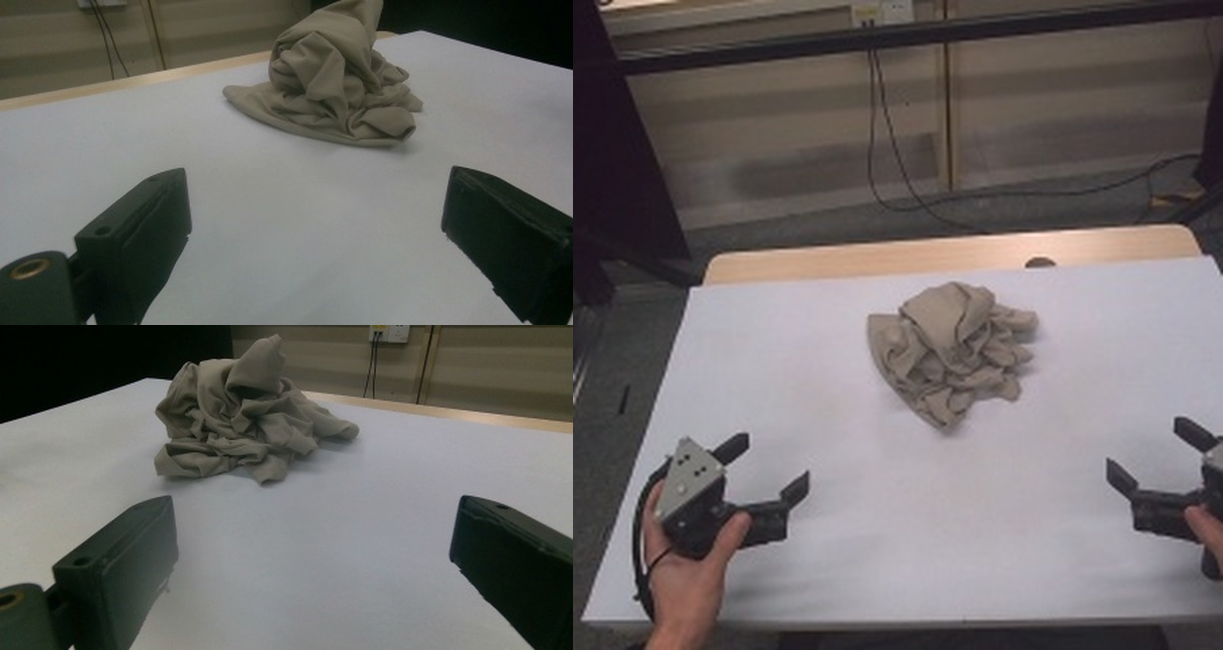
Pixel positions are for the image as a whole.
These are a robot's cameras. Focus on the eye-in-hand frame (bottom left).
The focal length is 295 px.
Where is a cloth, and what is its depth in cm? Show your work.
Pixel: (244, 420)
Endpoints: (227, 359), (267, 480)
Size in the image = √((267 - 227)² + (480 - 359)²) = 127 px
True size ≈ 13.0 cm
Distance from the camera = focal length × true size / size in the image = 295 × 13.0 / 127 = 30.2 cm
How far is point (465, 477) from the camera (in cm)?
27.4
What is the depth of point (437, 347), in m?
1.293
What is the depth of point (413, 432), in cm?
36.2
